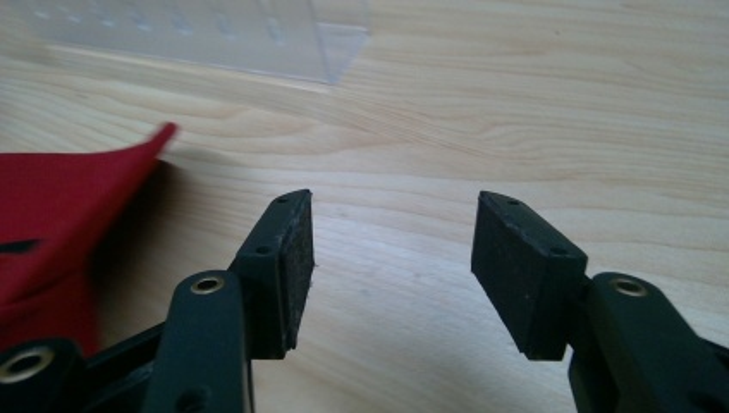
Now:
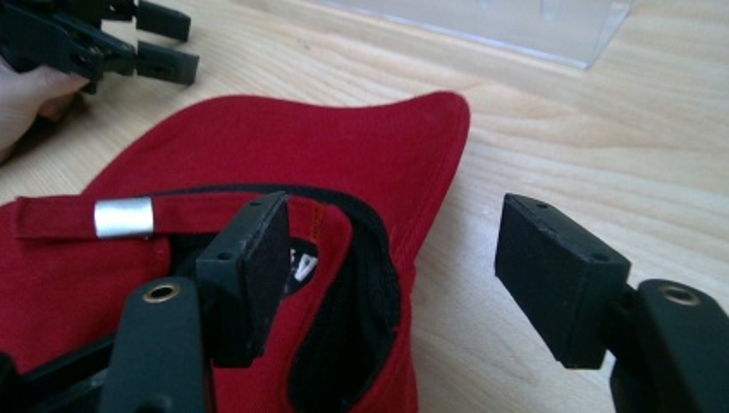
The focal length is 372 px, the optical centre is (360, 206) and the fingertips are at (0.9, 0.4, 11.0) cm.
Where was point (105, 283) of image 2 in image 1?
out of view
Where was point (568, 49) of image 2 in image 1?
[309, 69]
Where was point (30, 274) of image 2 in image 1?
out of view
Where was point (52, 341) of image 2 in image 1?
out of view
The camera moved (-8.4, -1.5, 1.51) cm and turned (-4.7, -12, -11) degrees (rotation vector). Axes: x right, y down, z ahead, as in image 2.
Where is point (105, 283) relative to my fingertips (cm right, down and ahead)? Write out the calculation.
In image 1: out of view, so can't triangulate
Depth by eye ≈ 18.0 cm
Right of the camera ≈ -12.5 cm
Down from the camera ≈ 3.7 cm
From the fingertips = (right, down, depth) - fingertips = (-12.5, 3.7, 18.0) - (0.9, 0.4, 11.0) = (-13.4, 3.3, 7.0) cm
Between the fingers? no
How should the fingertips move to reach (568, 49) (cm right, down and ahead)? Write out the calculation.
In image 1: (309, 69)
Lens distortion: small
With the camera's turn undone = (309, 69) rotated by (4.7, 12, 11) degrees = (417, 33)
Disparity in x = 417 - 568 = -151 px
Pixels from centre = 417 - 360 = 57 px
Depth = (focal length · move right - pixels from centre · move ahead) / disparity = (372 · (-8.4) - 57 · 1.51) / (-151) = (-3124.8 - 86.07) / (-151) = -3210.87 / (-151) = 21.3 cm
Right of the camera ≈ 12.1 cm
Down from the camera ≈ -9.1 cm
From the fingertips = (right, down, depth) - fingertips = (12.1, -9.1, 21.3) - (0.9, 0.4, 11.0) = (11.2, -9.5, 10.3) cm
Between the fingers? no
